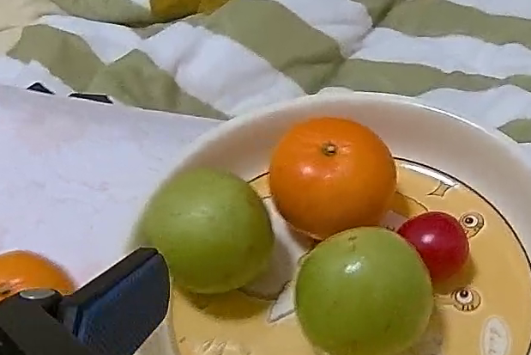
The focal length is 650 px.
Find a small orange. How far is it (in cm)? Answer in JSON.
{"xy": [330, 174], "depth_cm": 27.4}
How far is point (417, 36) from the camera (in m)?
0.755
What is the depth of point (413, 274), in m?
0.230
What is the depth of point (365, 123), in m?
0.327
